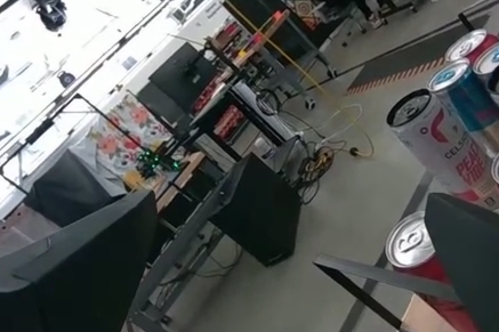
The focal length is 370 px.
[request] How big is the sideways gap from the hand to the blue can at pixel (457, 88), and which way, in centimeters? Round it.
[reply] Right by 21cm.
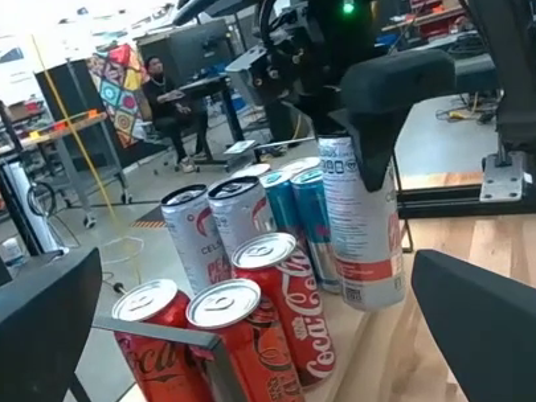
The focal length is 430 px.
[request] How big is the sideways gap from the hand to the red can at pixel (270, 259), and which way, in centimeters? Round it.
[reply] Right by 3cm.
